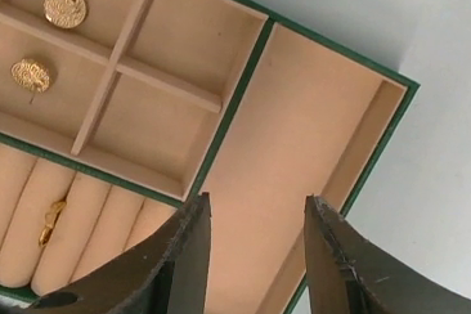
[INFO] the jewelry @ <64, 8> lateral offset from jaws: 0.075 metres left.
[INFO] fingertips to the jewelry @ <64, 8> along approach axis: 0.082 metres.
